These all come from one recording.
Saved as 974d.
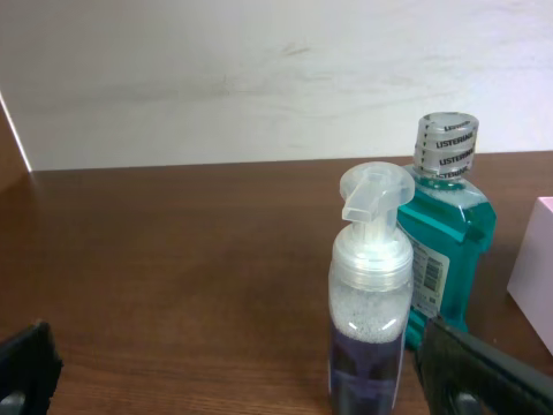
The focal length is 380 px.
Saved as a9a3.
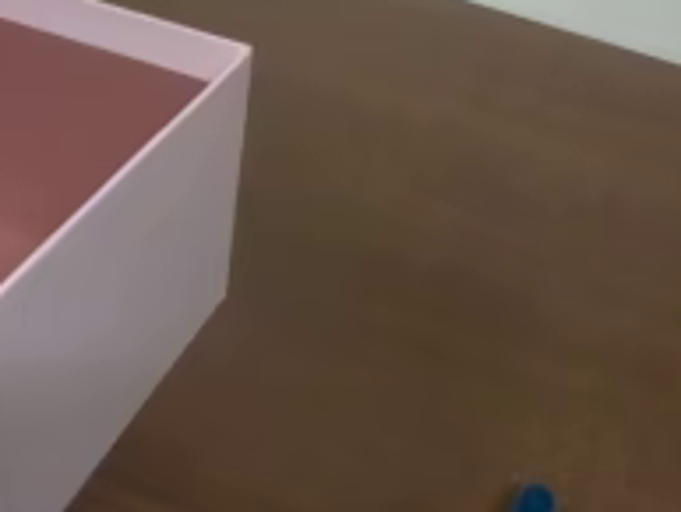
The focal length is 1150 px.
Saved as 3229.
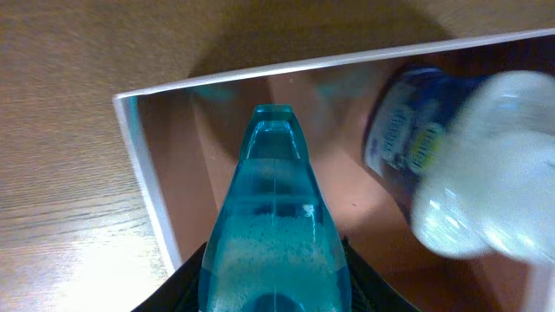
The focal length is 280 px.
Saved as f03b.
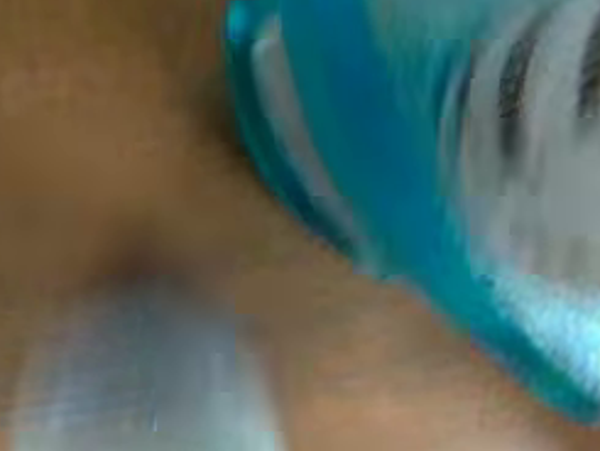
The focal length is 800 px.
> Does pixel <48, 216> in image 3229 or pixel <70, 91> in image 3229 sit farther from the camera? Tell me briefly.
Pixel <48, 216> in image 3229, it's more distant.
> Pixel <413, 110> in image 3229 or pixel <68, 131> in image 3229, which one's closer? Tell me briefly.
Pixel <413, 110> in image 3229 is nearer.
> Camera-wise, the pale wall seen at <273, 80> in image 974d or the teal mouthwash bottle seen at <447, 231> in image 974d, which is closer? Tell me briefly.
The teal mouthwash bottle is in front.
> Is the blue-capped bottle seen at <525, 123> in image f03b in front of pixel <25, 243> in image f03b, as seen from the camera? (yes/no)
Yes.
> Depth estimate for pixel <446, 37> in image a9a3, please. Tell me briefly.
I'd say 59.0cm.
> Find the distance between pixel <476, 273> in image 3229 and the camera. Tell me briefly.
It's about 20.2cm away.
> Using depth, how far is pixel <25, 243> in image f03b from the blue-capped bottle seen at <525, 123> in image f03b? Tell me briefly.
It comes to 17.4cm.
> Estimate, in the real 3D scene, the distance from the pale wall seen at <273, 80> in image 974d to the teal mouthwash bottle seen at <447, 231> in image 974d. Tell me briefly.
The distance is about 41.6cm.
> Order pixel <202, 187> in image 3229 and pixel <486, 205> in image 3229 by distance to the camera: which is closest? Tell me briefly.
Should be pixel <486, 205> in image 3229.
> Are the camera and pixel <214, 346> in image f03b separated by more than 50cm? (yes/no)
No.
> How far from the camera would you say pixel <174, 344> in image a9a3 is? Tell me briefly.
36.6cm, roughly.
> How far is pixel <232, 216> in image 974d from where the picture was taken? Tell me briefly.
It's about 49.5cm away.
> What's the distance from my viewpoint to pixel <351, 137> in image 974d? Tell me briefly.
Estimated at 61.7cm.
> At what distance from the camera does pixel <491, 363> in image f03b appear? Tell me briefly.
It's roughly 24.3cm from the lens.
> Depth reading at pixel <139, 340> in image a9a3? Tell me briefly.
33.2cm from the camera.
